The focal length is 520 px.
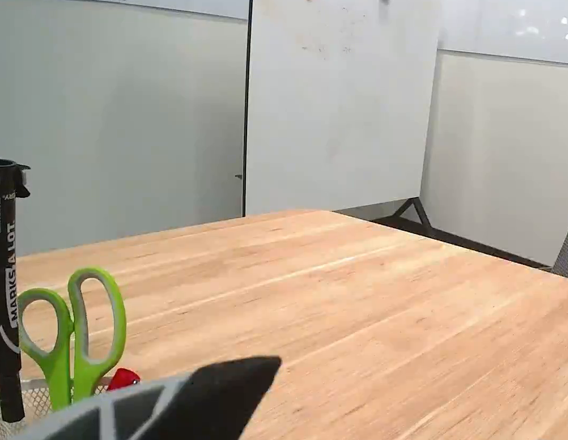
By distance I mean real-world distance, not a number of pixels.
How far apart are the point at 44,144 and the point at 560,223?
2.386m

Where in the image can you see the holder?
[39,402]

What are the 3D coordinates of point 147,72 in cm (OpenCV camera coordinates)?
(-56.1, -59.6, 222.1)

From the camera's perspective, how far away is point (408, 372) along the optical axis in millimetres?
574

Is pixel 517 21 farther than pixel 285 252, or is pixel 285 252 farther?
pixel 517 21

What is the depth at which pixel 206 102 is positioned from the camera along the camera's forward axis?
2.410 m

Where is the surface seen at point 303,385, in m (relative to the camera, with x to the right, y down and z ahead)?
(0.014, 0.175, 0.557)

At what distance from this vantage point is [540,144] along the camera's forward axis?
2.540m

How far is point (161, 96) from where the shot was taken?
7.499 ft

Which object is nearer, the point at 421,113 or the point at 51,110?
the point at 51,110

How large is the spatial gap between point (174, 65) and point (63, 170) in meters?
0.612

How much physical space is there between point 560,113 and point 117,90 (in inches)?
81.44

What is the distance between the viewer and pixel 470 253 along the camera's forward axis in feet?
3.182

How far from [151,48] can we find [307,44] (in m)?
0.642

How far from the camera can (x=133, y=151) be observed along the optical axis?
7.474 feet

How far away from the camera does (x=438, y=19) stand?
8.900ft

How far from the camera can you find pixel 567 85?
93.50 inches

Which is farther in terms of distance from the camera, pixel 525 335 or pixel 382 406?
pixel 525 335
